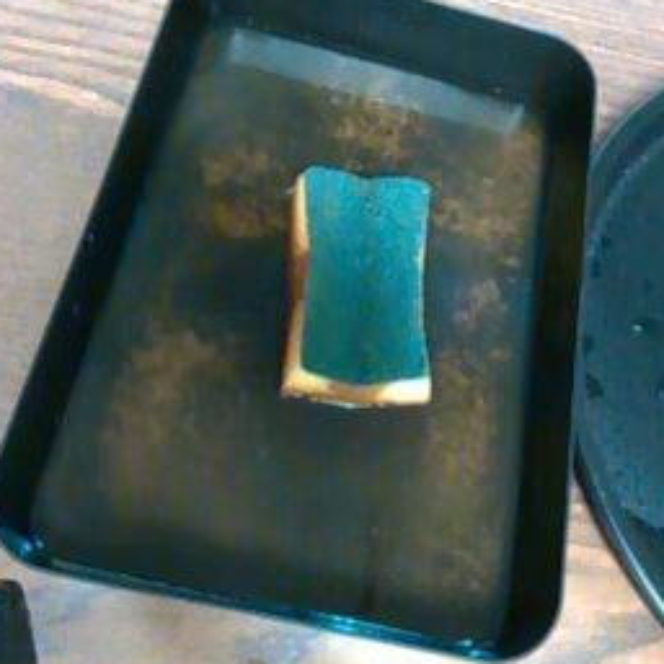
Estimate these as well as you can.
* **the green-topped sponge physical width:** 51 mm.
* **Euclidean distance the rectangular black tray near x=91, y=357 to the green-topped sponge near x=360, y=288:** 104 mm.
* **estimated depth of the green-topped sponge:** 316 mm.
